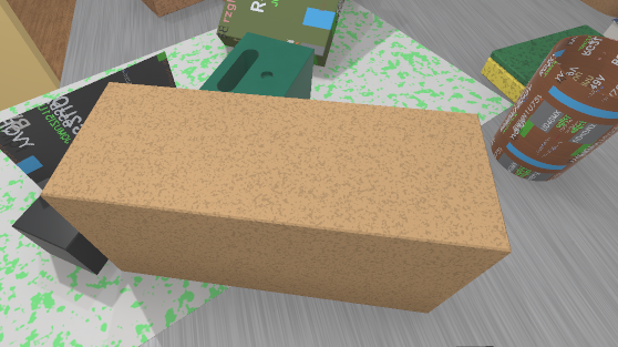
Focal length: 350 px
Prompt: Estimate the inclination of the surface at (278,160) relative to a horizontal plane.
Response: Roughly 0 deg

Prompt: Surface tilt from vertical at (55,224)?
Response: Roughly 90 deg

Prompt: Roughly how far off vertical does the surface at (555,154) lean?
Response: Roughly 3 deg

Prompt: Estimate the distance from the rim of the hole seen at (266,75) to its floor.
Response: Roughly 0.003 m

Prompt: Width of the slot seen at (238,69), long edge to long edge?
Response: Roughly 0.014 m

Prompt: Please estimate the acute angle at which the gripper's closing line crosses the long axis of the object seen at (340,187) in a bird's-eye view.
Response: Roughly 9 deg

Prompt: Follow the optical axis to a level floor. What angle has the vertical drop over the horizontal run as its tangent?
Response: Roughly 53 deg

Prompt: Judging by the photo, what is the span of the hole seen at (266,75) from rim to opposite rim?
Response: Roughly 0.009 m

